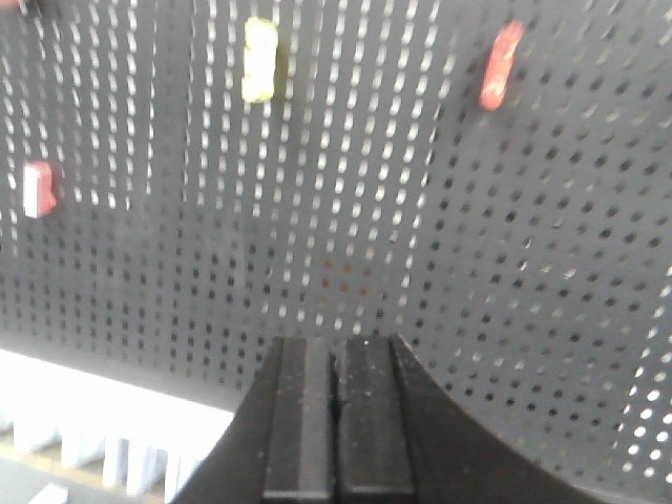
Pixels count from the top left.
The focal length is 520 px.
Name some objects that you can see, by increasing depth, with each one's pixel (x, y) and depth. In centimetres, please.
- red and white object: [501, 62], 32.6 cm
- gray perforated board: [186, 186], 41.7 cm
- red and white object: [39, 200], 43.3 cm

